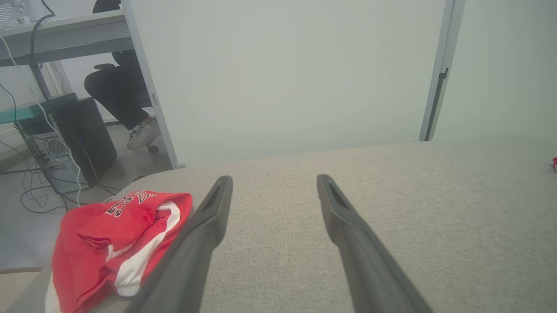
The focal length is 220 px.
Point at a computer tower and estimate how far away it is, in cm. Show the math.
Pixel: (76, 120)
Edge pixels: (54, 108), (86, 186)
Apparent size = sqrt((86 - 54)^2 + (186 - 108)^2) = 84 px
Real size ≈ 44.2 cm
Distance from the camera = focal length * real size / apparent size = 220 * 44.2 / 84 = 115.8 cm
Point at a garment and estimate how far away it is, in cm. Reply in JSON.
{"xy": [116, 236], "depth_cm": 23.6}
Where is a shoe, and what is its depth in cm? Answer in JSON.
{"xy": [148, 131], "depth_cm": 158.3}
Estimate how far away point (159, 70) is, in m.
0.689
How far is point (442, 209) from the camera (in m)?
0.289
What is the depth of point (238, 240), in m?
0.275
